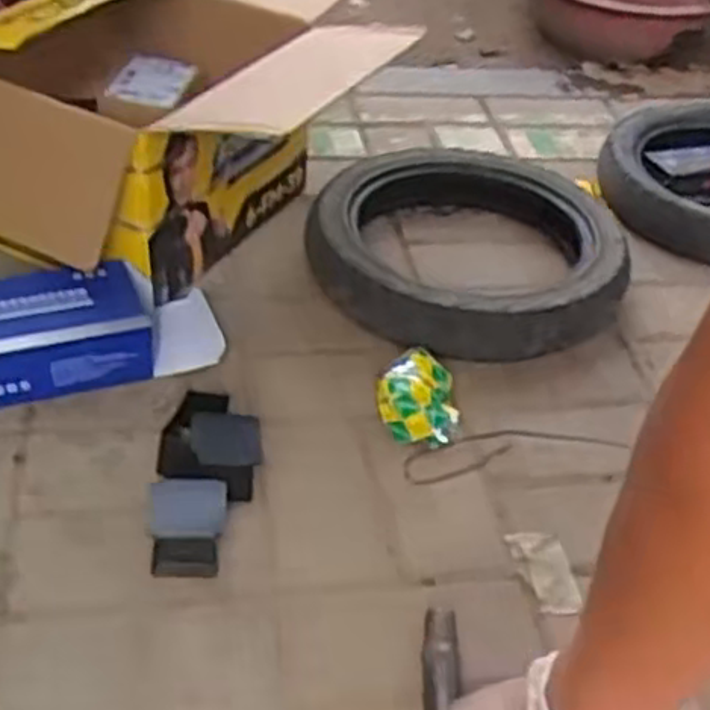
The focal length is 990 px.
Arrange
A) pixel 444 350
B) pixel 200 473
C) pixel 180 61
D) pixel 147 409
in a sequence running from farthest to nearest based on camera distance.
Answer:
1. pixel 180 61
2. pixel 444 350
3. pixel 147 409
4. pixel 200 473

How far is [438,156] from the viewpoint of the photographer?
118.6 cm

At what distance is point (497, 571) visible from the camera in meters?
0.80

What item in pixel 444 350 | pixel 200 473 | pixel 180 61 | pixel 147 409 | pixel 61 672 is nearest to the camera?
pixel 61 672

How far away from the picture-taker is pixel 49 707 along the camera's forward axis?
2.183 ft

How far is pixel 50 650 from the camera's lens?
0.70 m

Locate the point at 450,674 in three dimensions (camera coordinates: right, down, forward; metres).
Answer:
(0.065, 0.219, 0.679)

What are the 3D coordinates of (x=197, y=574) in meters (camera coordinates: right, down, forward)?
(-0.121, 0.169, 0.760)

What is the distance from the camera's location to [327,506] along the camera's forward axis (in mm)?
838

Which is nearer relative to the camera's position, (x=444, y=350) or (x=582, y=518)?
(x=582, y=518)

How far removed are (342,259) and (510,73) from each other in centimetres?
72.3

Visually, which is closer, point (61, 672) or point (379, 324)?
point (61, 672)

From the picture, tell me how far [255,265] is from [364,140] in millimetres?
346

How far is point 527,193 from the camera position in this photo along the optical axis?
1187mm

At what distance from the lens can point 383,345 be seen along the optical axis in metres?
1.00

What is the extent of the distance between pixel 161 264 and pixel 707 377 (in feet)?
2.55

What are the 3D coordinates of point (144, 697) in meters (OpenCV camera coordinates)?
(-0.144, 0.234, 0.675)

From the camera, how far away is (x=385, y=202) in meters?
1.18

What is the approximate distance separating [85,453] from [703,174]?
0.85m

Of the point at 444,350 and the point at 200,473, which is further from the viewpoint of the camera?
the point at 444,350

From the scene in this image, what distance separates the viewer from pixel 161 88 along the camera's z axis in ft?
3.88

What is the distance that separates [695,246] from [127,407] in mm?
690

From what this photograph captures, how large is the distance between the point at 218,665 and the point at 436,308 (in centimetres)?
41.0
